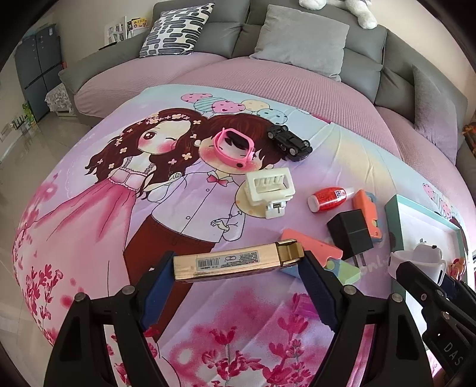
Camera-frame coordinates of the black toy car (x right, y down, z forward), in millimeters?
(80, -76, 229)
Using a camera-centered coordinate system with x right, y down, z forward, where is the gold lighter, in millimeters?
(10, 32, 102)
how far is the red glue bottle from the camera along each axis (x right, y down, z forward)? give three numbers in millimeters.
(104, -6, 194)
